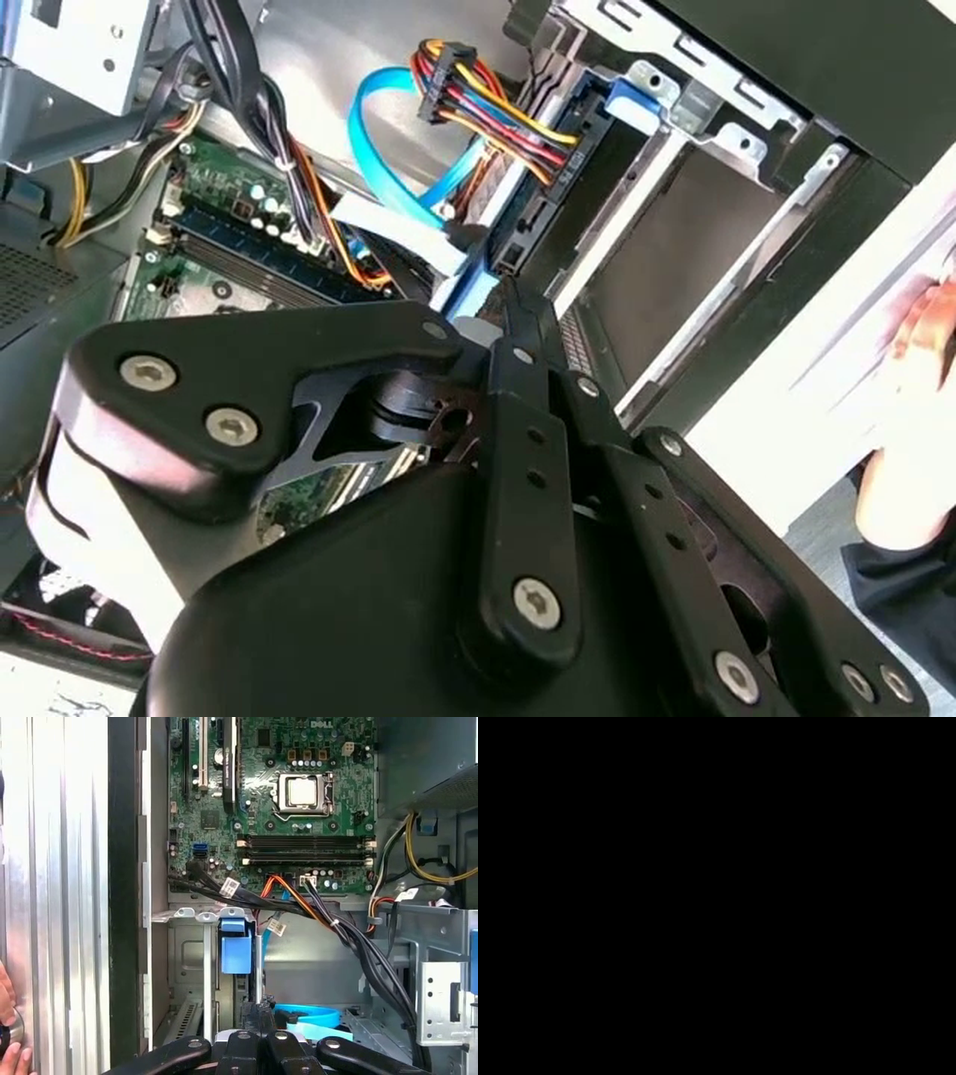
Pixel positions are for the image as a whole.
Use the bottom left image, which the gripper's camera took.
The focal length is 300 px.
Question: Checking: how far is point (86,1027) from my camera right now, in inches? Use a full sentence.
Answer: In camera coordinates, point (86,1027) has a depth of 14.5 in.

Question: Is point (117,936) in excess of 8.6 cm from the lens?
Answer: Yep

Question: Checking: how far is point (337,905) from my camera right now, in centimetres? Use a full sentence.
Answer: Point (337,905) has a depth from the camera of 36.4 cm.

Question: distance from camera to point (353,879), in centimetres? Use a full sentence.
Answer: Measured from the camera, point (353,879) is 35.5 cm away.

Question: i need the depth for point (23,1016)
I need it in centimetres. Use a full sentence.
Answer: Looking through the camera, point (23,1016) is about 36.8 cm away.

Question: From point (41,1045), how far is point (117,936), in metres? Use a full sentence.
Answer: The distance separating point (41,1045) and point (117,936) is roughly 0.291 m.

